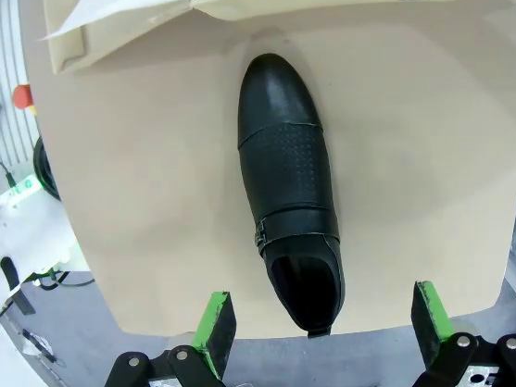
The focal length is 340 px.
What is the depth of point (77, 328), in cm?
179.0
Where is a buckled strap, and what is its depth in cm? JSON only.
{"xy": [299, 221], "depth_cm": 27.7}
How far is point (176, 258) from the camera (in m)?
0.408
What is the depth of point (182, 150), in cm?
35.2
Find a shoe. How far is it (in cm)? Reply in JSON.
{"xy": [283, 152], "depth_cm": 29.0}
